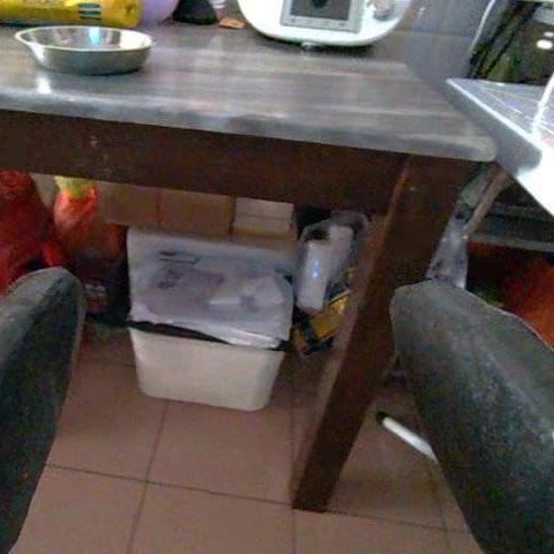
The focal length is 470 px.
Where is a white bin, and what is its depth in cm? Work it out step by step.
Position in the image: (188, 369)
Edges: (135, 361), (273, 382)
Size in the image = √((273 − 135)² + (382 − 361)²) = 140 px
Physical size ≈ 28.8 cm
Distance = focal length × physical size ÷ size in the image = 470 × 28.8 ÷ 140 = 96.7 cm
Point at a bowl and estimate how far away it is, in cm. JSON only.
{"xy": [77, 39], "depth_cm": 56.3}
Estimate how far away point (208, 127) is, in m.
0.43
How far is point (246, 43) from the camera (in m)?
0.75
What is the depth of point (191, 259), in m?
1.02
